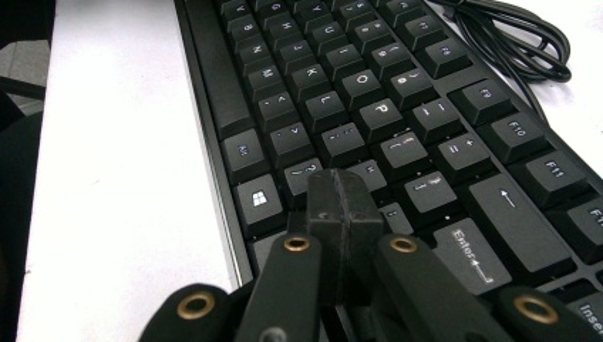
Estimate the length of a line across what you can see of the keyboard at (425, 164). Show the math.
Real size ≈ 13.8 cm
Endpoints: (214, 164), (585, 164)
Size in pixels = 585 − 214 = 371 px
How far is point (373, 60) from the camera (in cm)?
14.3
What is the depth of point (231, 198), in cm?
12.3
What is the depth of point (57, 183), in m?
0.15
